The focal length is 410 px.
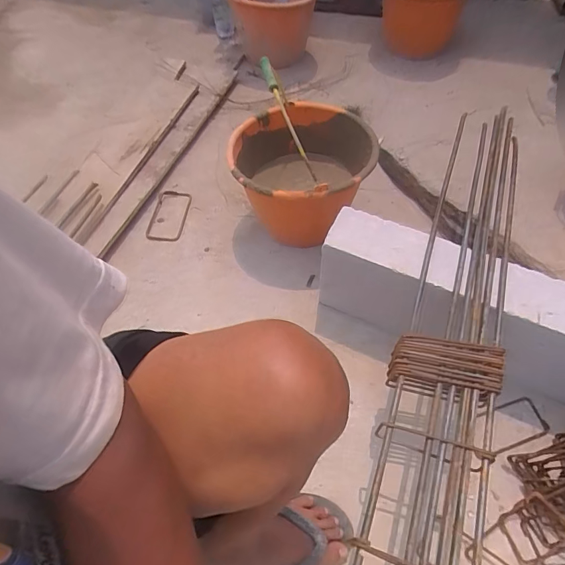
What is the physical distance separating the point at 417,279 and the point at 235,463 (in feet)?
1.62

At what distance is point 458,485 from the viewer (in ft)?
1.66

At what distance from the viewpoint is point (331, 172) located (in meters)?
1.08

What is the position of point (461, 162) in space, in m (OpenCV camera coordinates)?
(0.496, -0.332, 1.120)

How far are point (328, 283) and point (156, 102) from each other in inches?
37.39

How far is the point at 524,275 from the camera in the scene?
2.279ft

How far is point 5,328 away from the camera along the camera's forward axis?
0.20 metres

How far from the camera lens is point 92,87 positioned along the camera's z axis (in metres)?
1.50

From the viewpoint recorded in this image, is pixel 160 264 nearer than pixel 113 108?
Yes

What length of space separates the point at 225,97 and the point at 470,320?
3.801 feet

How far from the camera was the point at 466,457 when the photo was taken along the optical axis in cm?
52.0

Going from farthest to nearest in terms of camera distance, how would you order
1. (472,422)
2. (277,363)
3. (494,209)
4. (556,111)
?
1. (556,111)
2. (494,209)
3. (472,422)
4. (277,363)

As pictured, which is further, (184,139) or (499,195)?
(184,139)

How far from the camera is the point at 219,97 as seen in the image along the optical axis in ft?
4.68

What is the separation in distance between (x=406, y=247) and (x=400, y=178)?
516 mm

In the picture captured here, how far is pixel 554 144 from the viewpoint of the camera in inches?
48.00

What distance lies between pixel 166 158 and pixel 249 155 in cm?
27.5

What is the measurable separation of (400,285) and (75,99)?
135.1 cm

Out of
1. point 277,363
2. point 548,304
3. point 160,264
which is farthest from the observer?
point 160,264

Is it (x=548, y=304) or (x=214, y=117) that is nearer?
(x=548, y=304)

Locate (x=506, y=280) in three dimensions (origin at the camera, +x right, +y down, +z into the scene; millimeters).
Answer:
(379, -3, 680)

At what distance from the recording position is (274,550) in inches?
23.26

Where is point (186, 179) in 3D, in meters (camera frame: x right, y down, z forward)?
(-0.280, -0.300, 1.195)
